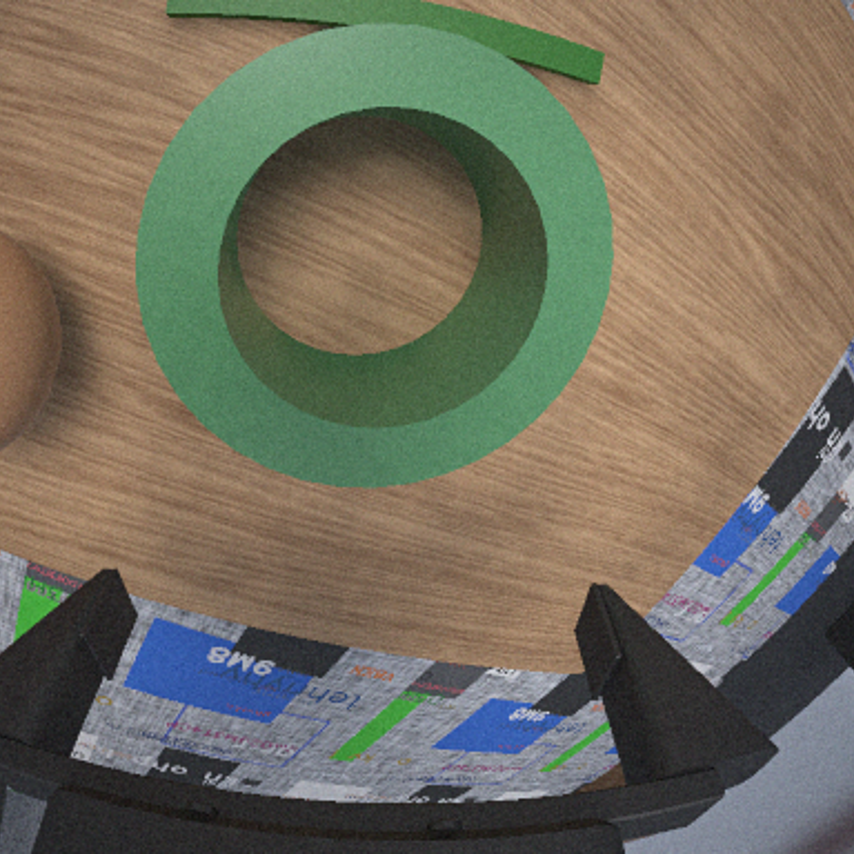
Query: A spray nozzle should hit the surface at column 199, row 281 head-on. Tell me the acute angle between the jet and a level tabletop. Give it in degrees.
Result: 90°
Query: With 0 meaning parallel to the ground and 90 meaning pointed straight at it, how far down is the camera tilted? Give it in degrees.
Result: 57°
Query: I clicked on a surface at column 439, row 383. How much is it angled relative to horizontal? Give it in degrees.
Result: 90°
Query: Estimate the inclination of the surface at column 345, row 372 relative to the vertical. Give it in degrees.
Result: 0°
